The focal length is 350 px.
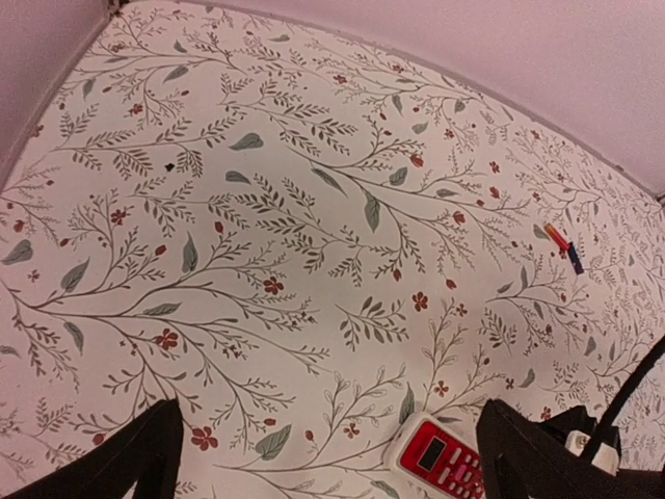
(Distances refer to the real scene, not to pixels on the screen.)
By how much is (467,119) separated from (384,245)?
23.2 cm

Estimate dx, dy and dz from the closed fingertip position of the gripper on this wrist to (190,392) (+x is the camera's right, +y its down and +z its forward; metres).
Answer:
(-0.098, 0.052, 0.130)

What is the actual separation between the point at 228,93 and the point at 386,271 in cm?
23.1

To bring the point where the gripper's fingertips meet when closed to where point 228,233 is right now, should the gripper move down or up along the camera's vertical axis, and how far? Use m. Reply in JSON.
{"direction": "up", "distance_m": 0.061}

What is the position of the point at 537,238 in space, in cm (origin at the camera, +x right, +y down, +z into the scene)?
(25.1, -0.7, 37.8)

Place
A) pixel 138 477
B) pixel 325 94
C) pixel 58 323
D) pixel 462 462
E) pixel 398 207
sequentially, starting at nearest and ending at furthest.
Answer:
pixel 138 477, pixel 58 323, pixel 462 462, pixel 398 207, pixel 325 94

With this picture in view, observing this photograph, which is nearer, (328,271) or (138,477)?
(138,477)

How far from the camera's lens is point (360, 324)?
278 mm

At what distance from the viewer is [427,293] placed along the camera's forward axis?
0.31 metres

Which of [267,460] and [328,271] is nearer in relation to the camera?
[267,460]

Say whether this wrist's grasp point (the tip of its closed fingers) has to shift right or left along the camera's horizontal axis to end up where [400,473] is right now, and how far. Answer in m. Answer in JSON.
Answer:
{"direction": "right", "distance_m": 0.055}

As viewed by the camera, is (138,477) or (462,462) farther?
(462,462)

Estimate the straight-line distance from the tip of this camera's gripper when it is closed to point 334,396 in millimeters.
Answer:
171

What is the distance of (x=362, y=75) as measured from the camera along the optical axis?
386 millimetres

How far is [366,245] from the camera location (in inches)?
12.00

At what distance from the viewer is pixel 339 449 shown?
23.7 centimetres

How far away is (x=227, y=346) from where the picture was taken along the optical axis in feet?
0.80

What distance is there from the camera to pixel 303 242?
29.0cm

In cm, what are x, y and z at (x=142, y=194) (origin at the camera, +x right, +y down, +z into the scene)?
(-15.3, -4.1, 26.3)

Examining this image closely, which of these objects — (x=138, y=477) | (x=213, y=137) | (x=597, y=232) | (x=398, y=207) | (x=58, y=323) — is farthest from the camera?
(x=597, y=232)

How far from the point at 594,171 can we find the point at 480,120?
0.905 ft

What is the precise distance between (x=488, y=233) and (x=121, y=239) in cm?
35.1

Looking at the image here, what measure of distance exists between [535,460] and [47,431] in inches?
11.47

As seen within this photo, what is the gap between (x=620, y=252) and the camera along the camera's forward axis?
1.442ft

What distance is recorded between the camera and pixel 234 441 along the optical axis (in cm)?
21.9

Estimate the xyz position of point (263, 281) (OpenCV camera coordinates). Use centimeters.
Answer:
(-5.1, 2.8, 26.8)

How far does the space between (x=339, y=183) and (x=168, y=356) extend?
0.673ft
